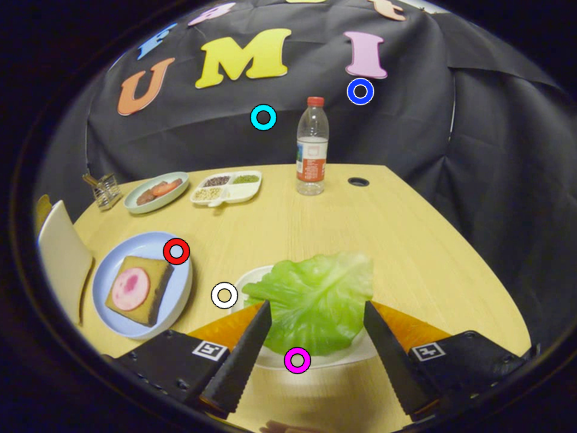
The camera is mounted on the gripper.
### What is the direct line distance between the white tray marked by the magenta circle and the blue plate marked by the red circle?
Somewhere around 229 mm.

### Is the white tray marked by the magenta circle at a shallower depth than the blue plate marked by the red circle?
Yes.

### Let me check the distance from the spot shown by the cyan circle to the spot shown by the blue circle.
They're about 385 mm apart.

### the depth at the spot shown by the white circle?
Looks like 205 mm.

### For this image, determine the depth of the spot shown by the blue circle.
It's about 553 mm away.

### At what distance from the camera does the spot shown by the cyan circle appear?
I'd estimate 628 mm.

